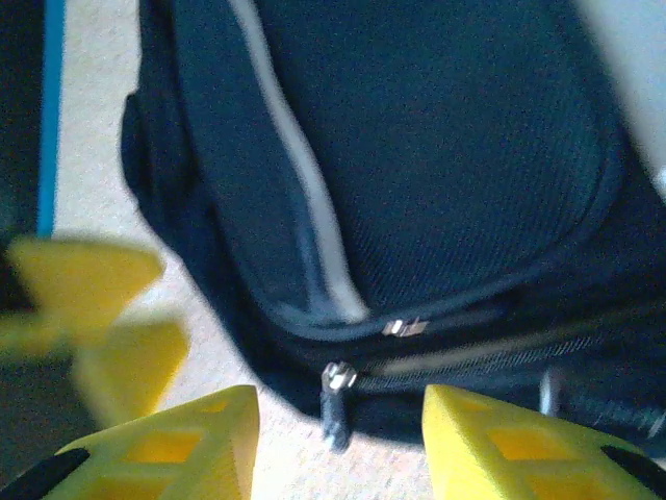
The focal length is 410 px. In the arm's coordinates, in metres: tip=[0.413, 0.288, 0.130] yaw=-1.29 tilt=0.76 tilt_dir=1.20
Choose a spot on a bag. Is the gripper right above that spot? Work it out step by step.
Bag: at (401, 192)
Spot straight below the gripper: (451, 344)
Error right in the picture ≈ -0.015 m
Error up in the picture ≈ 0.055 m
Picture right, in the arm's axes = (cos(yaw), sin(yaw)) = (cos(-1.29), sin(-1.29)) = (0.277, -0.961)
Picture up, in the arm's axes = (-sin(yaw), cos(yaw)) = (0.961, 0.277)
Move = error right × picture right + error up × picture up = -0.015 × (0.277, -0.961) + 0.055 × (0.961, 0.277) = (0.049, 0.030) m
Goal = tip + move = (0.413, 0.288) + (0.049, 0.030) = (0.462, 0.318) m
Length of the move = √(0.049² + 0.030²) = 0.057 m
Lined up (within 0.02 m)? 0.057 ≥ 0.02, so no
